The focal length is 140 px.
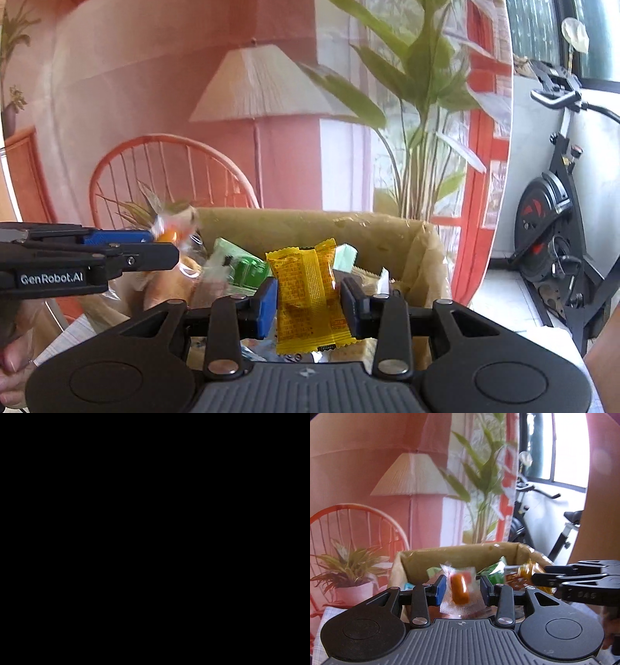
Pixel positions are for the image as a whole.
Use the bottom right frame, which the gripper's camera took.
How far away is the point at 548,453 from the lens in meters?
1.190

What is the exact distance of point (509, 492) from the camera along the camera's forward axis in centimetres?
59.6

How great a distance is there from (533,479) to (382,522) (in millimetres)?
1656

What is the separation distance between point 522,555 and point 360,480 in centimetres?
43.7

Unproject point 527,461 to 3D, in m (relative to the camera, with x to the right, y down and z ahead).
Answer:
(0.768, -0.976, 1.378)

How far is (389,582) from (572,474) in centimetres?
159.3

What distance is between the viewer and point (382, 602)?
0.254 ft

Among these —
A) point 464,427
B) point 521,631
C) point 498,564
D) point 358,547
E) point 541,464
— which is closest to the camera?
point 521,631

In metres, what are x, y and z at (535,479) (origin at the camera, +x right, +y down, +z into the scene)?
(0.842, -0.752, 1.402)

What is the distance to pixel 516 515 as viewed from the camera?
1.278 meters

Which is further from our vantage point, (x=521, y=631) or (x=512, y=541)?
(x=512, y=541)

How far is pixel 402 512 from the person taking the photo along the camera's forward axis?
37.1 centimetres

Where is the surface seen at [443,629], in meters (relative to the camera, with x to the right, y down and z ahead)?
(-0.008, 0.037, 0.055)

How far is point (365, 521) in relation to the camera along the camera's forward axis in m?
0.313

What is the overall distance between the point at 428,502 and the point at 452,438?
0.721 ft

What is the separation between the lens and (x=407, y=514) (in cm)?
38.2

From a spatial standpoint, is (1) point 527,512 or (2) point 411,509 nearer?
(2) point 411,509

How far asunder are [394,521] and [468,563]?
233 millimetres

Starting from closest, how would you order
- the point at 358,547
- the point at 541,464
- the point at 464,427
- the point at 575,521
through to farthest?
the point at 358,547 → the point at 464,427 → the point at 575,521 → the point at 541,464

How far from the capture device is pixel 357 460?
0.775 feet

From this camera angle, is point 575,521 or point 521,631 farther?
point 575,521

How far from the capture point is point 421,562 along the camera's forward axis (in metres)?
0.275

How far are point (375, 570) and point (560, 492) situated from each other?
1.415m
